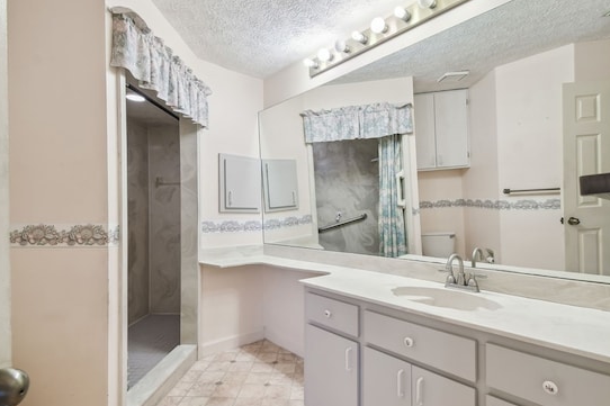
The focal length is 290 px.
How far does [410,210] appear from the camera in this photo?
5.51 ft

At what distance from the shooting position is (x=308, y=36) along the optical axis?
208 cm

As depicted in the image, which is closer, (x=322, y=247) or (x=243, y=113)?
(x=322, y=247)

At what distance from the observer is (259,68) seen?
8.28 feet

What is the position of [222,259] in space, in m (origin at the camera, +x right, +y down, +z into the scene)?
(-0.68, 0.47, 2.36)

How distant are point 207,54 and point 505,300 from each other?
100 inches

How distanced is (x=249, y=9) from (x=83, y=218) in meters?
1.53

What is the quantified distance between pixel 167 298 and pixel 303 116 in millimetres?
2641

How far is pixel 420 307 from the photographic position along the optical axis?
111 centimetres

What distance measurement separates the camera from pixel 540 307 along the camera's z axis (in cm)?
109

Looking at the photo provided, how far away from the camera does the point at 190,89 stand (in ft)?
6.89

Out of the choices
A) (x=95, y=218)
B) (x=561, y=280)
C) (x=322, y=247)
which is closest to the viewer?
(x=561, y=280)

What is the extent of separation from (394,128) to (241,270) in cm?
172

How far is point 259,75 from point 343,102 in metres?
1.03

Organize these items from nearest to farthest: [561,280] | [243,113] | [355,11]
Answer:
[561,280] < [355,11] < [243,113]

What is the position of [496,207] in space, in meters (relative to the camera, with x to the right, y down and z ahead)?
(0.93, 0.02, 1.38)

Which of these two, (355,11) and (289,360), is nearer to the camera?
(355,11)

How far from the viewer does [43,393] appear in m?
1.37

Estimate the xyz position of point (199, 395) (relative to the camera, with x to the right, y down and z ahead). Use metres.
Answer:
(-0.69, 1.26, 1.83)

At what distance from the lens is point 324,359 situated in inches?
56.6

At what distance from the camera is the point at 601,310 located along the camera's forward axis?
1.05 metres

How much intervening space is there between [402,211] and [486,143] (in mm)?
558

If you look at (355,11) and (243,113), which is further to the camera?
(243,113)
